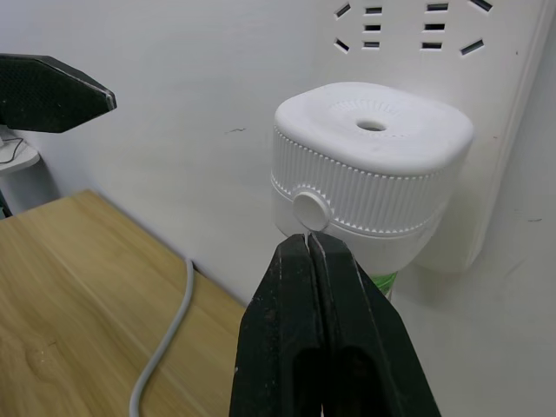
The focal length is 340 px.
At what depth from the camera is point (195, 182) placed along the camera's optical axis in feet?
1.14

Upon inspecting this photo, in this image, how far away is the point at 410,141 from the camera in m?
0.10

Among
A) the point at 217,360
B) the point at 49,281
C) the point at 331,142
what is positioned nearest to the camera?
the point at 331,142

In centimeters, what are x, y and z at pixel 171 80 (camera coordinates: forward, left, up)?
(29.8, 9.4, 11.6)

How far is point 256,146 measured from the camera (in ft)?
0.86

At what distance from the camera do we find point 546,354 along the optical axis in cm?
17.9

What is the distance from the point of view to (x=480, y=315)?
0.20 metres

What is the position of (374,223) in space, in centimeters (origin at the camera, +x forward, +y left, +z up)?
(10.2, -3.0, -0.4)

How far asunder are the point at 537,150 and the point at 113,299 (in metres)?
0.40

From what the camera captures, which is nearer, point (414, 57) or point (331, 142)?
point (331, 142)

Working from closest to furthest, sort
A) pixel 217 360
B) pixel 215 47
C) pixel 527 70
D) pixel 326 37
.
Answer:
pixel 527 70 < pixel 326 37 < pixel 215 47 < pixel 217 360

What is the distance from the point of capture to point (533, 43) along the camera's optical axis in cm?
11.6

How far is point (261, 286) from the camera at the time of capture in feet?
0.24

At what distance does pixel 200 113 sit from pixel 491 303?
9.92 inches

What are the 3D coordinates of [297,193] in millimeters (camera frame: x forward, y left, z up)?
(113, -7, 6)

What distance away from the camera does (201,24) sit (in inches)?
9.61

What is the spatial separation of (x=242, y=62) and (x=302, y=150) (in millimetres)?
157

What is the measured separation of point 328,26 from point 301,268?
120mm

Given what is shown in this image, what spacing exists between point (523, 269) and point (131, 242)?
43.8cm

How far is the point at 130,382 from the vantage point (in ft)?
1.00

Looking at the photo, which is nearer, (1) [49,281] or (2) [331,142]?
(2) [331,142]

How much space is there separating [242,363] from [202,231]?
0.33m

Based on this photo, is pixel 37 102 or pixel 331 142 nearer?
pixel 331 142
